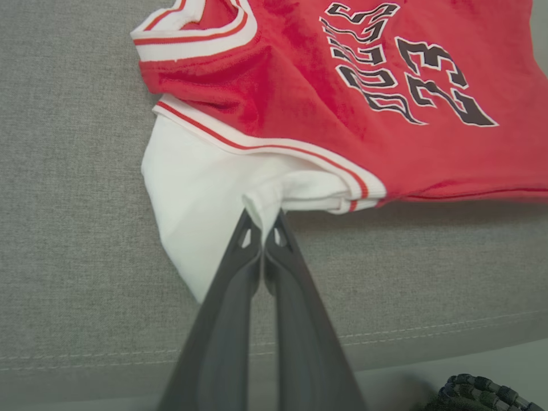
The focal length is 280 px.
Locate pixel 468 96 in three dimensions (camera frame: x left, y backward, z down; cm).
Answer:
(-17.2, -24.8, -9.6)

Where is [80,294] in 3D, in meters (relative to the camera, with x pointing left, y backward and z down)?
(0.106, -0.146, 0.049)

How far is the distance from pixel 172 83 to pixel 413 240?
0.20m

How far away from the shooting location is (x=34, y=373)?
133 millimetres

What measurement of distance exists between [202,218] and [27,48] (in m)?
0.18

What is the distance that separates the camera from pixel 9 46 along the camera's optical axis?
171 millimetres

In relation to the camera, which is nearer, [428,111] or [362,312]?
[362,312]

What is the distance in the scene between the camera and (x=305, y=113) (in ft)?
0.56

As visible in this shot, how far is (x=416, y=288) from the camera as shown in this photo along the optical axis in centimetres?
19.9

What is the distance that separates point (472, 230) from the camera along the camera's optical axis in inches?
8.65

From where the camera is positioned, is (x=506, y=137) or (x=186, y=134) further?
(x=506, y=137)

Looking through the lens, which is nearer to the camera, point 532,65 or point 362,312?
point 362,312

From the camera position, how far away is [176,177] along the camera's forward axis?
0.17 m

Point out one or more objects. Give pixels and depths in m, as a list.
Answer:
- white sleeve [196, 194]: 0.161 m

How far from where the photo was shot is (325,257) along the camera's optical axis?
186mm

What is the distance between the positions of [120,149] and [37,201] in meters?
0.06

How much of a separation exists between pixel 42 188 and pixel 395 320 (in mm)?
236

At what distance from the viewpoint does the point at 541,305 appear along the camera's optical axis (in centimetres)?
22.4
